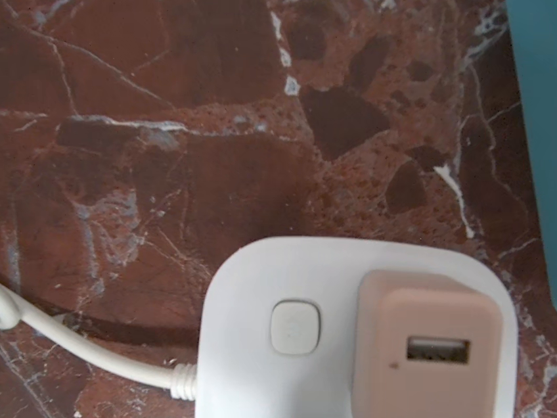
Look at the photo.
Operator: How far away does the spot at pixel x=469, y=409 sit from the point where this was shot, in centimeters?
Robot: Close to 8.4 centimeters.
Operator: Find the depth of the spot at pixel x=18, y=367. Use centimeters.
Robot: 17.2 centimeters from the camera.
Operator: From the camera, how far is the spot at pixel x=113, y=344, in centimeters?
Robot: Approximately 16.9 centimeters.
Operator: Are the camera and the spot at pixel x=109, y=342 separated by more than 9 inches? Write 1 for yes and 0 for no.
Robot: 0
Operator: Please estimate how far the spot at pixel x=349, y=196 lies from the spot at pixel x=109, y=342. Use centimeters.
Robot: That's roughly 10.4 centimeters.
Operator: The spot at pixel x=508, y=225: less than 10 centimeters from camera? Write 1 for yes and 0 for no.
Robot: 0
